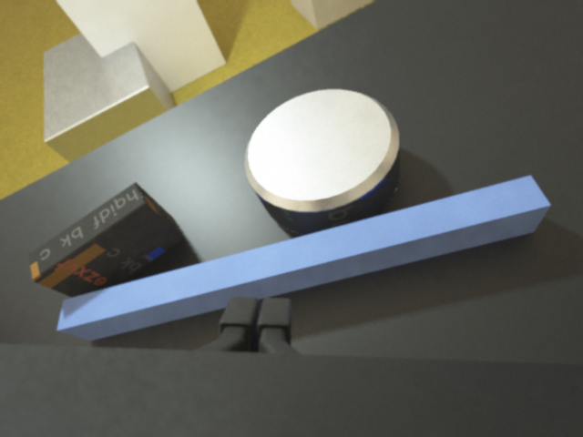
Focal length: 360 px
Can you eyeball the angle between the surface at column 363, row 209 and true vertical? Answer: 0°
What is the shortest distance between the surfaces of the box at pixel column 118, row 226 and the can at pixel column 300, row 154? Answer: 2 inches
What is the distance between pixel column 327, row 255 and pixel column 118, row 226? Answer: 4 inches
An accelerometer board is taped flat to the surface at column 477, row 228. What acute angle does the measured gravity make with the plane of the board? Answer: 0°
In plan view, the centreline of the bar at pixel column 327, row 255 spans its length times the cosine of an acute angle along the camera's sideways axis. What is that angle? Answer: 9°
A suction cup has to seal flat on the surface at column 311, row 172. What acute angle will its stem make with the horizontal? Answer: 90°
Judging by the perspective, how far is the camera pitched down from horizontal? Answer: 56°
